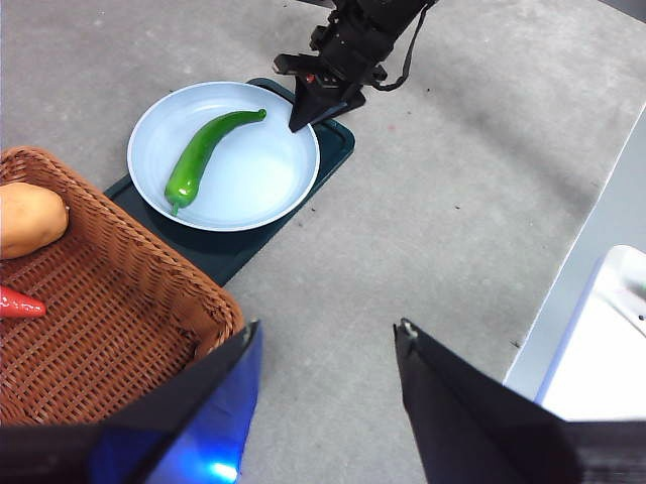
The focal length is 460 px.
A straight line from the pepper at (203,156) to the plate at (257,180) would be 6.3 centimetres long.
Of the two, the spot at (244,31) and the pepper at (203,156), the farther is the spot at (244,31).
The distance of the spot at (244,31) from the spot at (150,288) is about 40.0 centimetres.
Relative to the spot at (172,422), the plate at (257,180) is further back by 43.1 centimetres.
